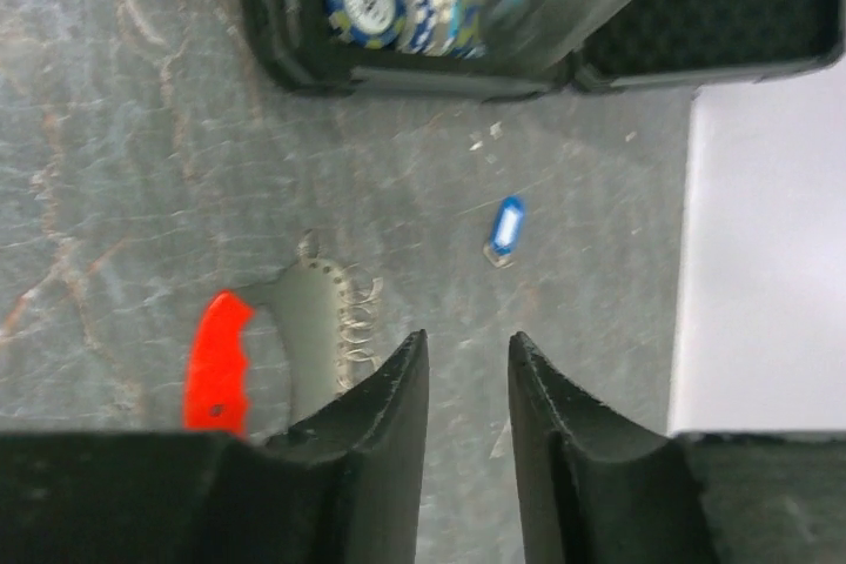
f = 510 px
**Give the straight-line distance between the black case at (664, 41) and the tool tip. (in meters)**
The fingertips are 0.334 m from the black case at (664, 41).

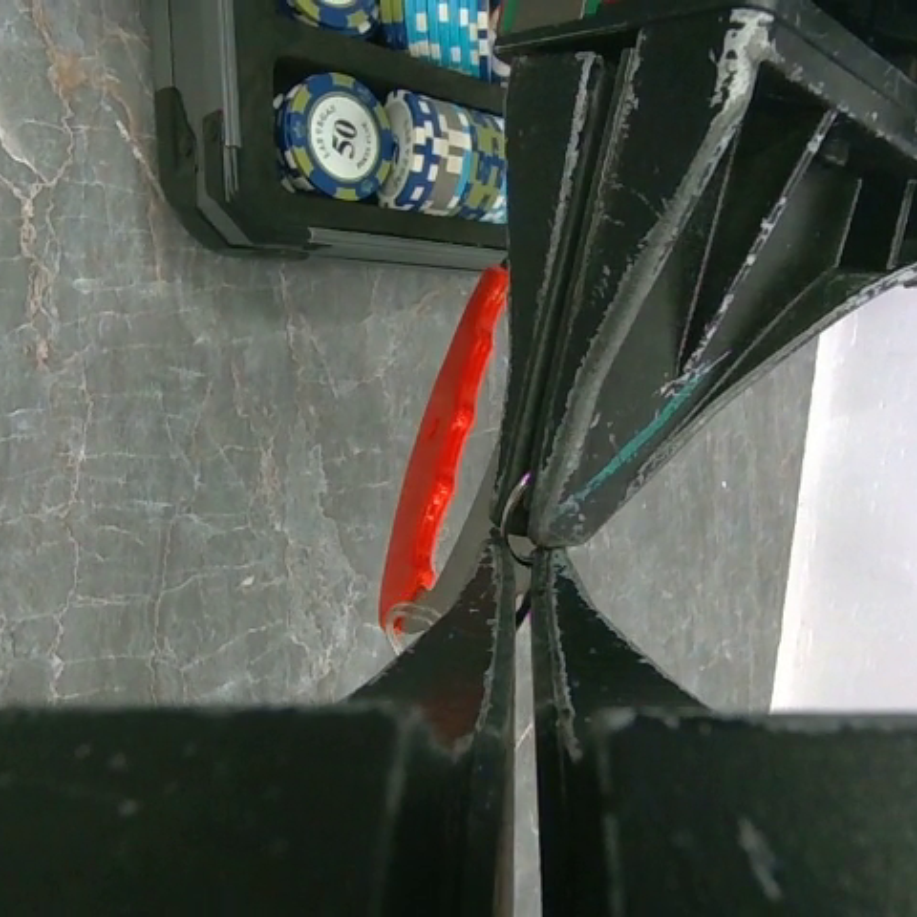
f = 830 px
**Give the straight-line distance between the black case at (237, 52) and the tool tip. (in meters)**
The fingertips are 0.180 m from the black case at (237, 52).

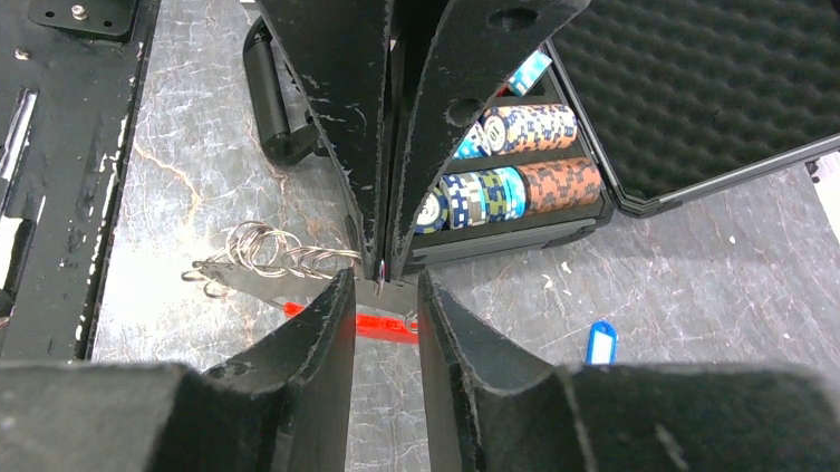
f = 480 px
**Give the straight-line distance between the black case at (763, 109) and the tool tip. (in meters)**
The fingertips are 0.387 m from the black case at (763, 109).

